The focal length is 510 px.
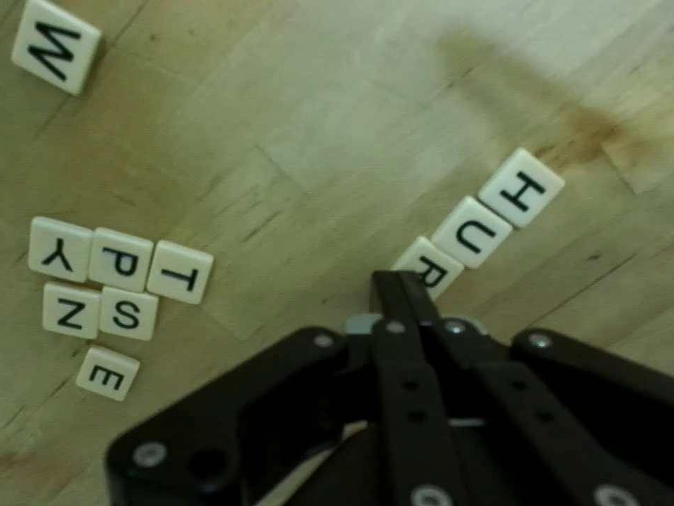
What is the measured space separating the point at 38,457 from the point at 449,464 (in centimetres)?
19.9

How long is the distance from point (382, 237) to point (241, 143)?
54 millimetres

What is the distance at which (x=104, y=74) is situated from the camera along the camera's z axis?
139 millimetres

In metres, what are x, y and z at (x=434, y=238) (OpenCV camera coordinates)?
(0.031, -0.005, 0.168)

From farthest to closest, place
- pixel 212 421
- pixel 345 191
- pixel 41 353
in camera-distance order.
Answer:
1. pixel 41 353
2. pixel 345 191
3. pixel 212 421

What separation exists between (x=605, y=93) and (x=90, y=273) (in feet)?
0.54

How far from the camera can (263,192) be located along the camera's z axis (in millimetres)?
159

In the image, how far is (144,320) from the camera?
17.2 cm

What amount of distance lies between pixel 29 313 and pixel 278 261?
0.09m

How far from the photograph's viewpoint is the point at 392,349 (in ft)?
0.39

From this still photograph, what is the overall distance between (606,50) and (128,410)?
0.656 feet

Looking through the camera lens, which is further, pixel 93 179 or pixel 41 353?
pixel 41 353

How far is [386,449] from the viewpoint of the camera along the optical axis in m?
0.08

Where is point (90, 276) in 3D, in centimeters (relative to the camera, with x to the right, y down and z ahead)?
(-8.1, 0.8, 16.4)

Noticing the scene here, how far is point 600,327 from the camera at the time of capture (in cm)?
19.1

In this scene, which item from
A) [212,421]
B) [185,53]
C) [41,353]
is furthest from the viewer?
[41,353]

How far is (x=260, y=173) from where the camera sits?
15.6 centimetres

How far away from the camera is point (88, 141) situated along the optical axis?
148 millimetres

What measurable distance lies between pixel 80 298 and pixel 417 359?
117 millimetres

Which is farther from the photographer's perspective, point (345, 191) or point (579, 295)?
point (579, 295)

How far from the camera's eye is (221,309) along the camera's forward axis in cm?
17.7

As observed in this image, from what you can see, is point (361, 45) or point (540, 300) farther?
point (540, 300)

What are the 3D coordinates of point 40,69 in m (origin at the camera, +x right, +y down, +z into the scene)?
(-0.080, -0.049, 0.134)
